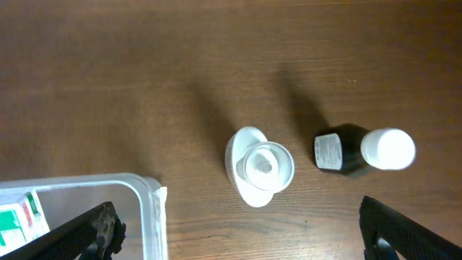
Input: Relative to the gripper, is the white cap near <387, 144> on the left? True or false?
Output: False
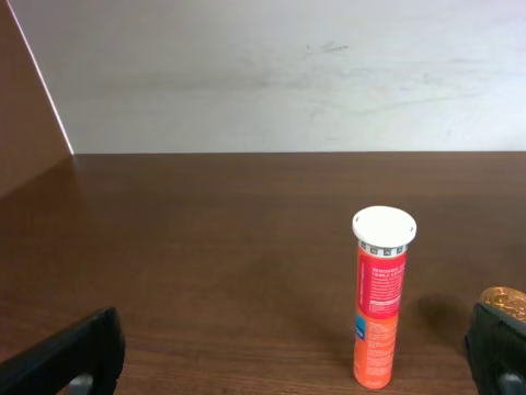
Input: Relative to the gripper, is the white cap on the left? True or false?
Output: False
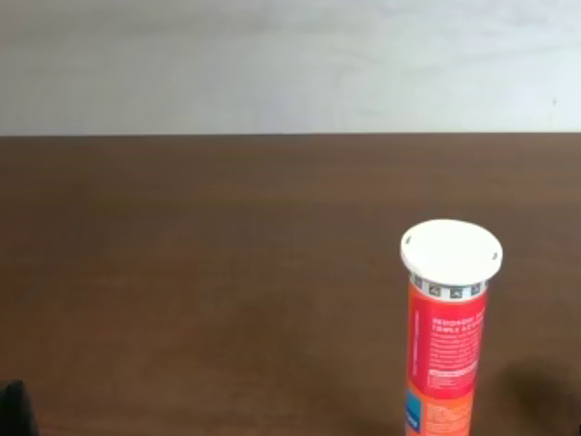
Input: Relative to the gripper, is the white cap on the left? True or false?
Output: False
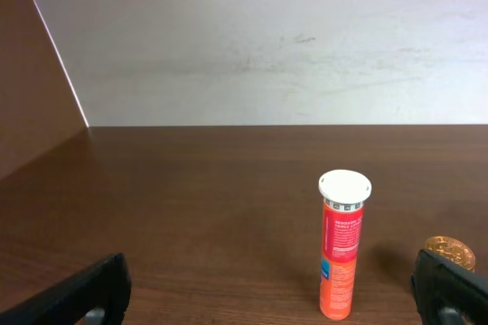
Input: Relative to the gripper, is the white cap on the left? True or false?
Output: False
